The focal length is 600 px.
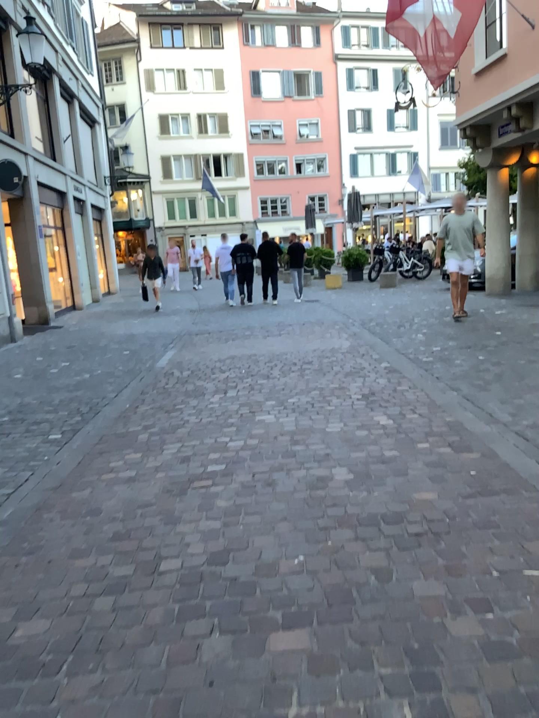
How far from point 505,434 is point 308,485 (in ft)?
4.73

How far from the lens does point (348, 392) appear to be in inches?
194

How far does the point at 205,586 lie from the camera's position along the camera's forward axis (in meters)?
2.25

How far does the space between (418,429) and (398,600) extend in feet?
6.45

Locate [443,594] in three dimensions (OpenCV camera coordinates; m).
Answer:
(0.60, 0.84, 2.06)

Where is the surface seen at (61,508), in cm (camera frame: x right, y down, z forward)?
(-110, 84, 319)

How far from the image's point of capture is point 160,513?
296 cm

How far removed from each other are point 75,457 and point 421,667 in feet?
9.38

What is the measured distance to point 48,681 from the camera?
180cm

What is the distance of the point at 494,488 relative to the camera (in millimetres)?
2941

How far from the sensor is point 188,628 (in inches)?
78.8

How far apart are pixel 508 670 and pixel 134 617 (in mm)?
1217

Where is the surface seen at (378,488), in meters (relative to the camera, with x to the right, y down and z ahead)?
(0.56, 0.69, 3.01)

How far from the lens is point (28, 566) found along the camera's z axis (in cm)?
259

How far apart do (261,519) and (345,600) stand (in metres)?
0.76

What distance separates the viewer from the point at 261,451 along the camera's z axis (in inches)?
146

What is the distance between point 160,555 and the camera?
253cm
